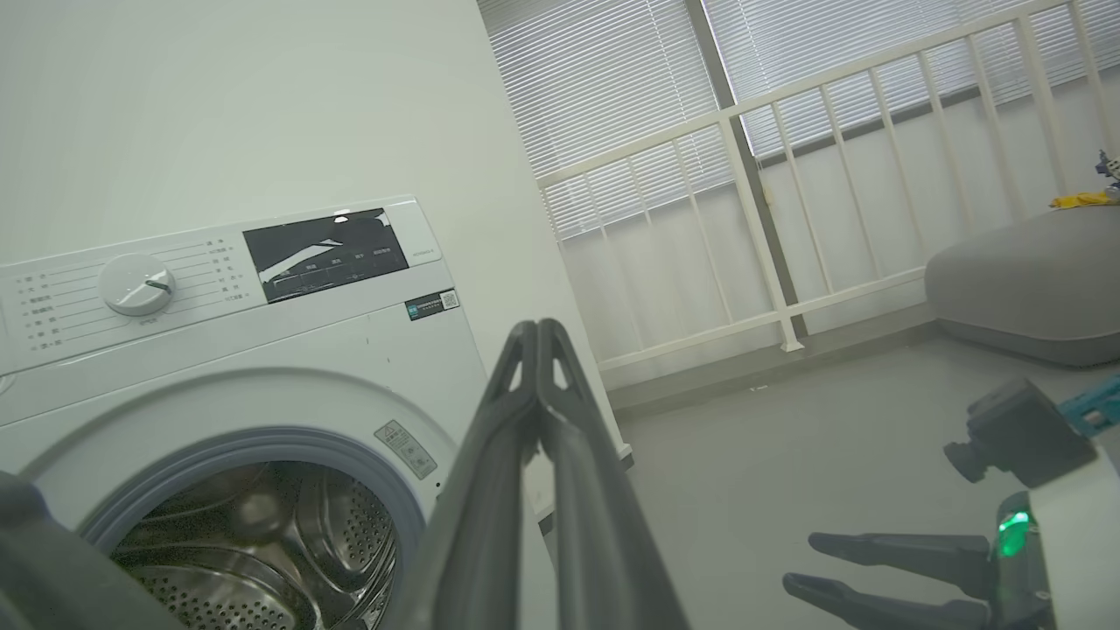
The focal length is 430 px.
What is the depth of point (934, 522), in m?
0.797
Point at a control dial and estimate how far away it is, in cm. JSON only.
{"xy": [135, 284], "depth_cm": 37.9}
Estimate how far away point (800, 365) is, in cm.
169.8
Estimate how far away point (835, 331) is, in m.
1.814
